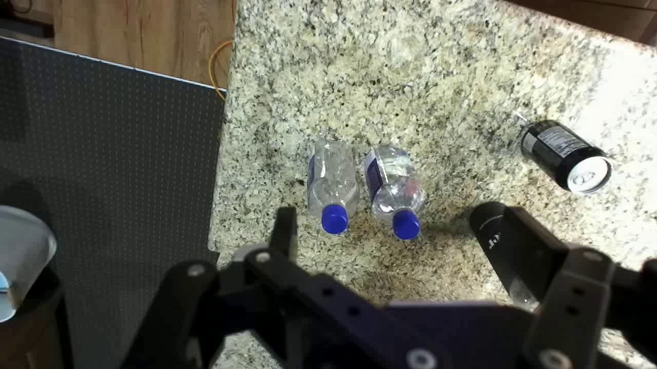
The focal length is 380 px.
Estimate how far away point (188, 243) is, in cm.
172.0
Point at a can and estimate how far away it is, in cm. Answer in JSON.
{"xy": [573, 162], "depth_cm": 46.6}
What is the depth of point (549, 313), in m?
0.084
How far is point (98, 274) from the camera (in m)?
1.807
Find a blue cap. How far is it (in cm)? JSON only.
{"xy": [334, 214], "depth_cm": 42.6}
